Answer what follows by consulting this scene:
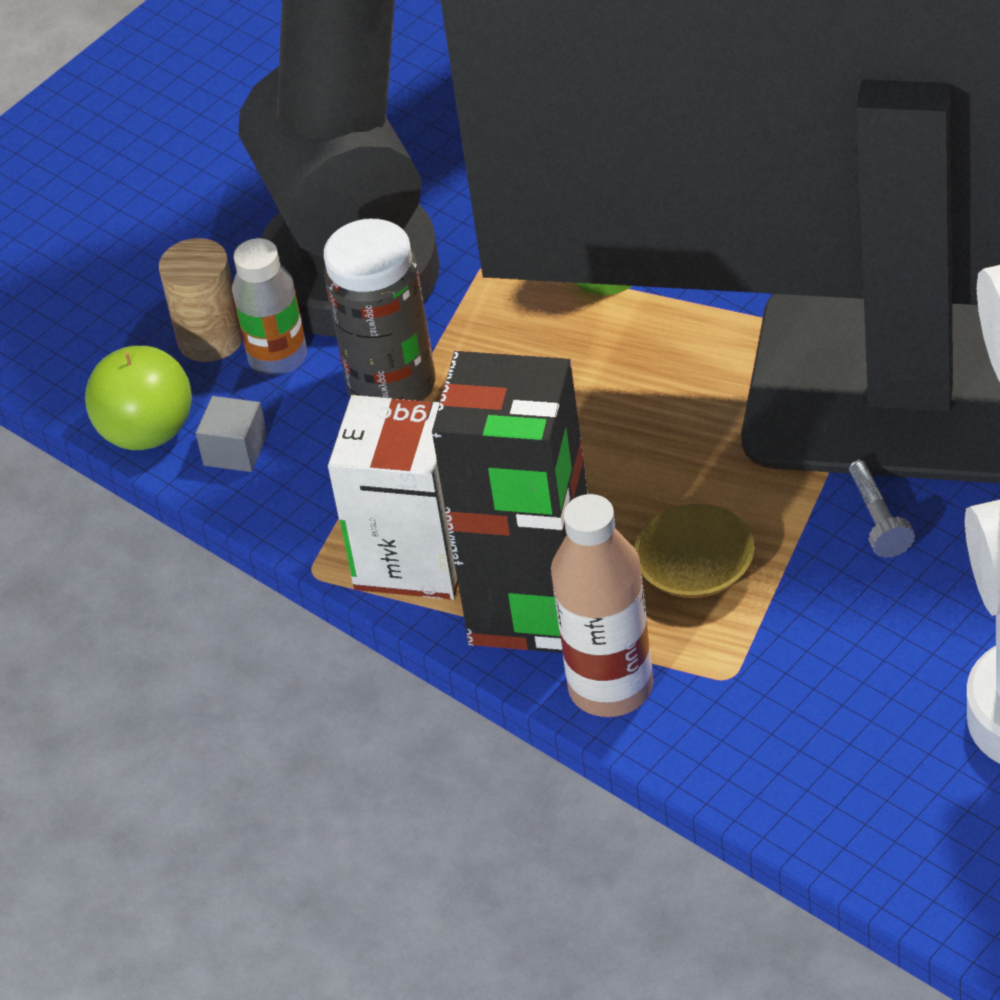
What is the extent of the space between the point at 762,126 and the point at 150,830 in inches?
41.51

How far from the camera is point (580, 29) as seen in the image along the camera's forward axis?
7.129 ft

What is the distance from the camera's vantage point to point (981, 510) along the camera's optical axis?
2027 millimetres

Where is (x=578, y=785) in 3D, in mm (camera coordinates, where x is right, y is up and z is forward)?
(67, -245, 2977)

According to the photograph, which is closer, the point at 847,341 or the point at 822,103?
the point at 822,103

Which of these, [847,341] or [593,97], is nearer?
[593,97]

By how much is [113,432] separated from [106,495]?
35.55 inches

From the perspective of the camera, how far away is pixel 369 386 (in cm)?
237.6

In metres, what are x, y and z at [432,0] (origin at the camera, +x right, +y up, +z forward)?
(-0.052, 0.388, 2.693)

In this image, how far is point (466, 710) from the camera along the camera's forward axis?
304.5 centimetres

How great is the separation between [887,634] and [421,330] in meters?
0.39

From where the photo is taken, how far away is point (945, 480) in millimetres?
2306

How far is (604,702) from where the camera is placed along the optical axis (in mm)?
2192

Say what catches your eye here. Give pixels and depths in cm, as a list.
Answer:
- bowl (694, 550): 228.2 cm

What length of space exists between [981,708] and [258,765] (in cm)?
103.5

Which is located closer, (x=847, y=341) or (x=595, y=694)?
(x=595, y=694)

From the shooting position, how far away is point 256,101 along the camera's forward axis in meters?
2.40

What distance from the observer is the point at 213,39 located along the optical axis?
2.69 metres
